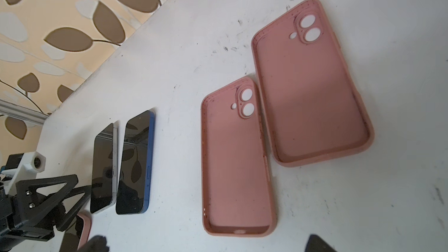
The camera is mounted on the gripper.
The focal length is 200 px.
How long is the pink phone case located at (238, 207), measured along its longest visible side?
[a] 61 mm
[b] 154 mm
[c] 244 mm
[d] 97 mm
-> [b]
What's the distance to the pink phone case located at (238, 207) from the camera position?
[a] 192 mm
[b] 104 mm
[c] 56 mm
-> [a]
